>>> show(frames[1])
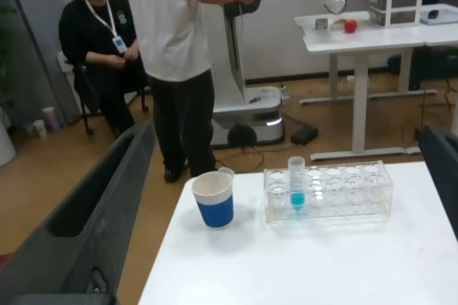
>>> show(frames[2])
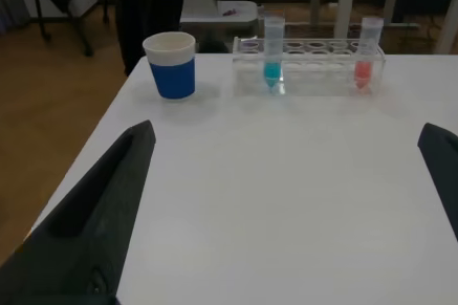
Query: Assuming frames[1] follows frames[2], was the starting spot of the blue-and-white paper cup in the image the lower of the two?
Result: no
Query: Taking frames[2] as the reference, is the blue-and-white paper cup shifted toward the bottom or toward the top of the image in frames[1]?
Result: toward the bottom
